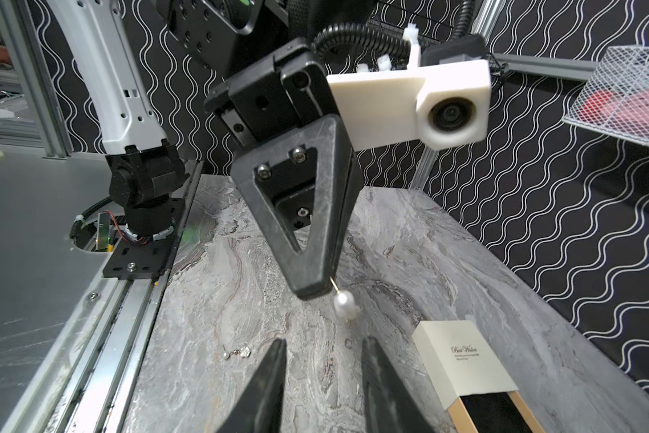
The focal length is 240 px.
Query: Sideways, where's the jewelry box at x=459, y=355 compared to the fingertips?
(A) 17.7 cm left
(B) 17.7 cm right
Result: B
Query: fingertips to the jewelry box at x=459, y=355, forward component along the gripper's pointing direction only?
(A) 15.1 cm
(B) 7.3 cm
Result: A
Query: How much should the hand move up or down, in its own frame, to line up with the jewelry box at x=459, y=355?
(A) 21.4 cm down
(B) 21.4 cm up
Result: A
